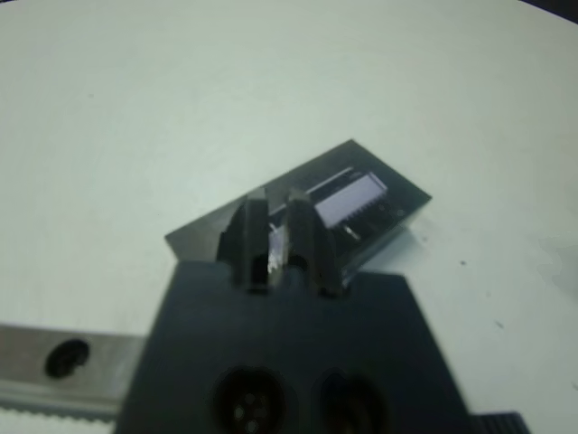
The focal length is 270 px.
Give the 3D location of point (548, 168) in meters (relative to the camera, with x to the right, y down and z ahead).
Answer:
(0.181, -0.033, 0.170)

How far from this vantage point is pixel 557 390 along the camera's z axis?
0.317 feet

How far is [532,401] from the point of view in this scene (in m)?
0.09

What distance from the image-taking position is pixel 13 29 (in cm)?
25.4

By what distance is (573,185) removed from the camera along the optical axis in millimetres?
162

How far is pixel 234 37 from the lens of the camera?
25.5 centimetres

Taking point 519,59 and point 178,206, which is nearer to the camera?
point 178,206

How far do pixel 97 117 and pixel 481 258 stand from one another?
0.24 m

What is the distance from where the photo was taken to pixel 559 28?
13.63 inches

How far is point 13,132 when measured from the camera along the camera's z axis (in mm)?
165

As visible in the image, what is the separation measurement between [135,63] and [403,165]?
0.22 meters

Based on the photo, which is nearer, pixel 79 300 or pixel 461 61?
pixel 79 300

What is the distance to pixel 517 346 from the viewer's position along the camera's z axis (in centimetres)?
10.6

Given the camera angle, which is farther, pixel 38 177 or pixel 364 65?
pixel 364 65

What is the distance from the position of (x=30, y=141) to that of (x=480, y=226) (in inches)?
10.38

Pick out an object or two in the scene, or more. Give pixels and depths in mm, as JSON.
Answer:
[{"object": "glossy bluish-grey strip", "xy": [354, 194], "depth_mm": 121}]

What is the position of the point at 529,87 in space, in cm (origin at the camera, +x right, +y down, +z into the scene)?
(23.2, -11.8, 23.3)

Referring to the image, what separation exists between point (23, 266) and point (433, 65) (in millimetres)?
329
